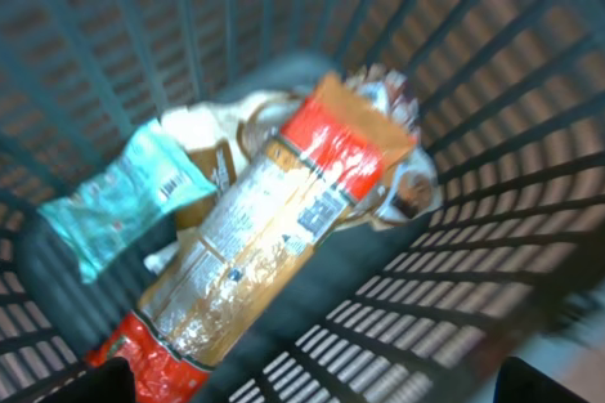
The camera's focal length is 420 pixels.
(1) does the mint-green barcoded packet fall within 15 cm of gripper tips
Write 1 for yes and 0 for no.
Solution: 0
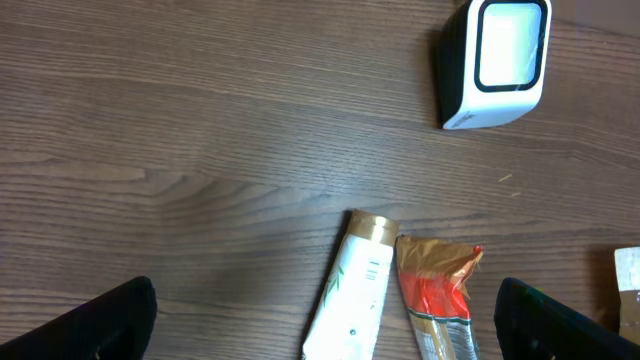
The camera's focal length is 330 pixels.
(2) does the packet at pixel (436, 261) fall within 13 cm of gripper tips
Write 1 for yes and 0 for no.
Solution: 0
